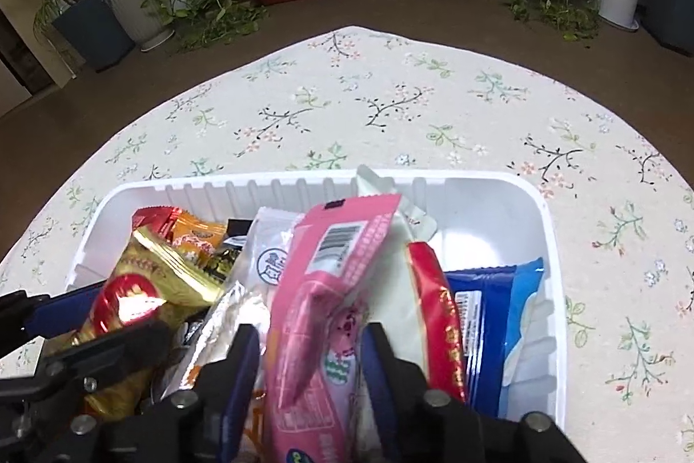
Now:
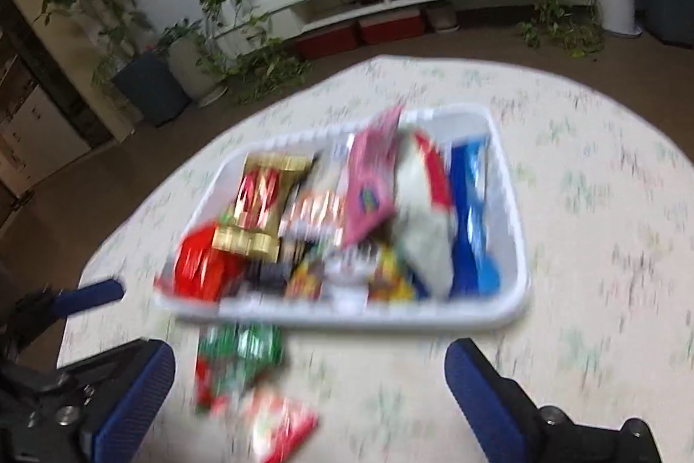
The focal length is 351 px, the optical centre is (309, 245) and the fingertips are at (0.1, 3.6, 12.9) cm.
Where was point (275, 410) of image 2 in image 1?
out of view
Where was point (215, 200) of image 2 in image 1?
[86, 271]
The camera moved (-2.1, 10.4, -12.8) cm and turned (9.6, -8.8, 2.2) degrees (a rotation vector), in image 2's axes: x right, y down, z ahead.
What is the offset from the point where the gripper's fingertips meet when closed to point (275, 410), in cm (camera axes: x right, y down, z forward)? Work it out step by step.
In image 1: out of view, so can't triangulate
Depth by eye ~ 18.6 cm
Right of the camera ~ -1.9 cm
Down from the camera ~ 9.5 cm
From the fingertips = (right, down, depth) - fingertips = (-1.9, 9.5, 18.6) - (0.1, 3.6, 12.9) = (-2.0, 5.9, 5.7) cm
Between the fingers? no
